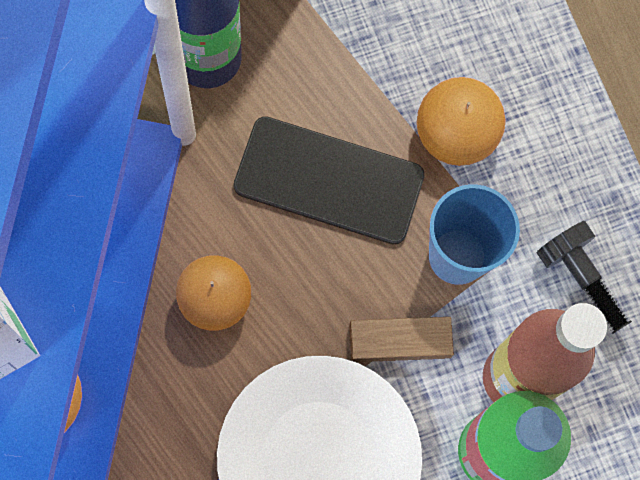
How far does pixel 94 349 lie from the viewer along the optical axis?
1.057m

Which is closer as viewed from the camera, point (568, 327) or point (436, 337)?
point (568, 327)

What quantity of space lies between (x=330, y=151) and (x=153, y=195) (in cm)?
15.5

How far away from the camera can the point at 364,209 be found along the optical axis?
43.50 inches

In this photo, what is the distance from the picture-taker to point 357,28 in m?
1.155

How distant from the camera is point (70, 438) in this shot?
103.9cm

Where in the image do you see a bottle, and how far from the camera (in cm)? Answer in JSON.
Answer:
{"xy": [546, 352], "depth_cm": 91.0}

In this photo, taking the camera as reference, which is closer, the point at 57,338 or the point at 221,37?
the point at 57,338

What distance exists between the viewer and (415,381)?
1.079 m

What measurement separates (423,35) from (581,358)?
370 millimetres

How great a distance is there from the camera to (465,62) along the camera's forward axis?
115.1 cm

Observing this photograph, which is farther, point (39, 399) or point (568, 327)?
point (568, 327)

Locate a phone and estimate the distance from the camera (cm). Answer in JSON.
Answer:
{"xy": [329, 180], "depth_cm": 111.0}

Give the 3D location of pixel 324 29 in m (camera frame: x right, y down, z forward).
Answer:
(0.004, -0.185, 1.153)

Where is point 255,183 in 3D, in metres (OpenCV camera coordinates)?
(-0.054, -0.048, 1.107)

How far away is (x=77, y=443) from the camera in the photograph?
1.038m

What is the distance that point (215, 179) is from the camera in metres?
1.115

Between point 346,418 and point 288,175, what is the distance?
21.0 centimetres

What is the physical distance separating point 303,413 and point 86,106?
0.346 m
